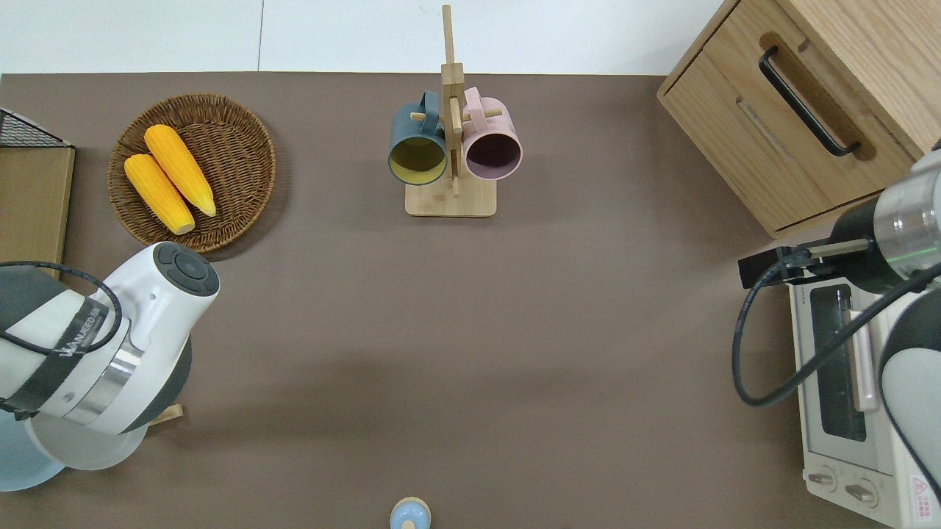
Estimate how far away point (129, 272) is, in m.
0.474
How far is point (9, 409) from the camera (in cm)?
57.7
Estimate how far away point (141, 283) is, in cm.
46.7
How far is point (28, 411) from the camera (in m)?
0.602
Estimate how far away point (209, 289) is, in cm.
49.9
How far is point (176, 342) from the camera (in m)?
0.472
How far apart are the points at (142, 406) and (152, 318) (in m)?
0.076
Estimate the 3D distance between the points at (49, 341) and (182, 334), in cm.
10.0
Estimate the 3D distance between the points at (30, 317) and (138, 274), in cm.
9.0
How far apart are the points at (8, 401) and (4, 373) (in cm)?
24.5
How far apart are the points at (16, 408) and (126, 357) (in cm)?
28.5
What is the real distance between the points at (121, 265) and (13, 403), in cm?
24.8
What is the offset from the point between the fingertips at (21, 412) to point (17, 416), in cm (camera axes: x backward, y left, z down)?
1.4, -0.7, 0.0
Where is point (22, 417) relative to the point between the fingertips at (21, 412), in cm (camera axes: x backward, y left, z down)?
1.4, -1.3, 0.2
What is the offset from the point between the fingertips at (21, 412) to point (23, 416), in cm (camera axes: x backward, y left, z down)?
1.5, -1.5, 0.0
